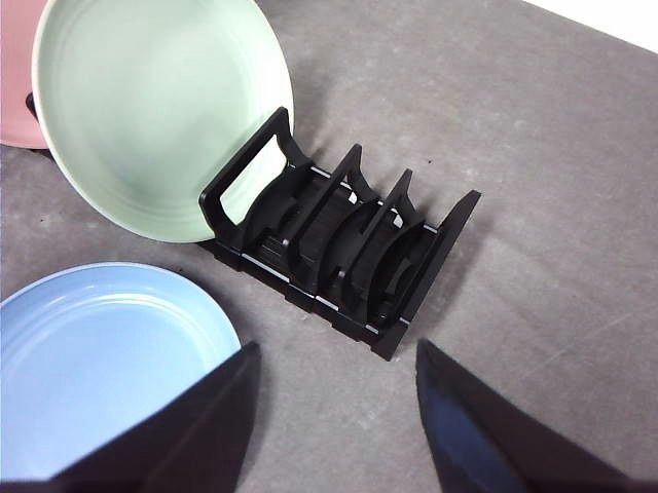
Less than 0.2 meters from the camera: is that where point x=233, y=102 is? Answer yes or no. No.
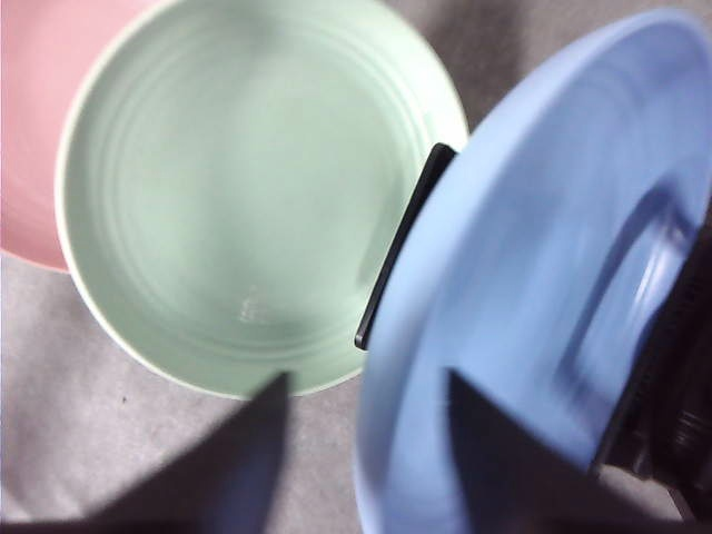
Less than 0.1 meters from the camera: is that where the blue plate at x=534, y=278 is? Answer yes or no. No.
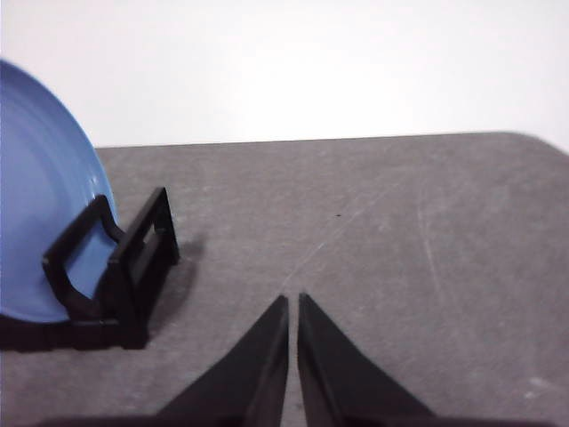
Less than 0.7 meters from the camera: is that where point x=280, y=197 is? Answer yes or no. Yes.
